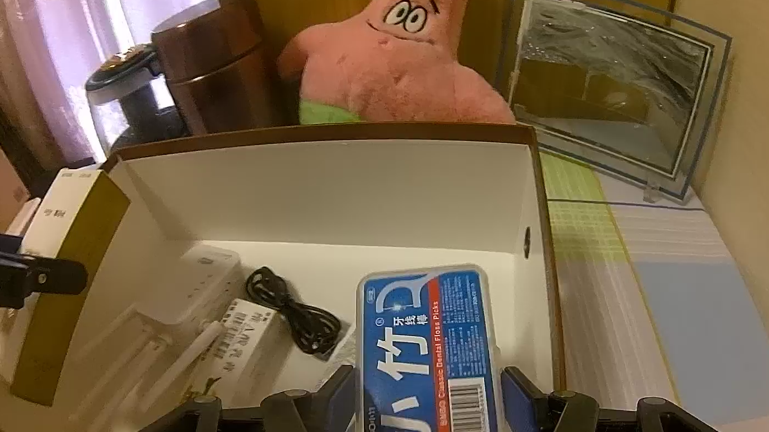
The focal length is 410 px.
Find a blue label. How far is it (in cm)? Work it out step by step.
Location: (429, 394)
Edges: (363, 371), (490, 361)
Size in pixels = sqrt((490 - 363)^2 + (371 - 361)^2) = 127 px
Physical size ≈ 4.2 cm
Distance = focal length * physical size / size in pixels = 410 * 4.2 / 127 = 13.6 cm
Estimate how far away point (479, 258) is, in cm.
32.3
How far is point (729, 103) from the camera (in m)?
0.29
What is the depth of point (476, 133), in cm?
24.3
